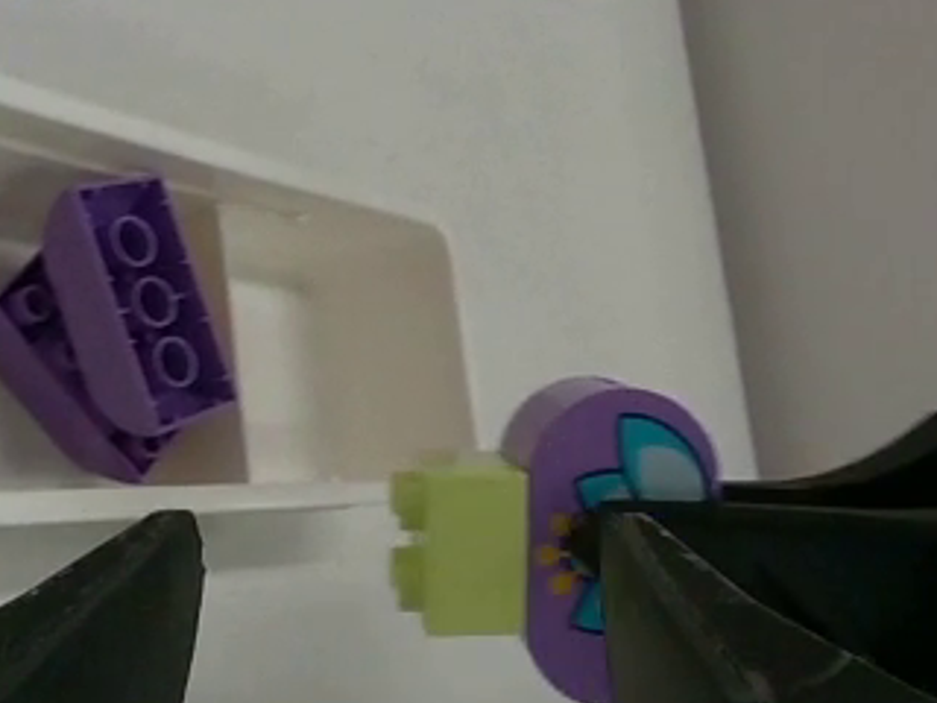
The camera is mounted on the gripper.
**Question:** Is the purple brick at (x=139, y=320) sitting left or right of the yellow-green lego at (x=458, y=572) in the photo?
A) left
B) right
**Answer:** A

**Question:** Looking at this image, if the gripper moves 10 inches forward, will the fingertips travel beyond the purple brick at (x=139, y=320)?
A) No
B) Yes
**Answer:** B

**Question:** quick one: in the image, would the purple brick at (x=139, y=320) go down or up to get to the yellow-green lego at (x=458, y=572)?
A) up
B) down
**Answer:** B

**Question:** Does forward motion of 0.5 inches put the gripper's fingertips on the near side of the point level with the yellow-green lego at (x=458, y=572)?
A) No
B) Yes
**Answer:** B

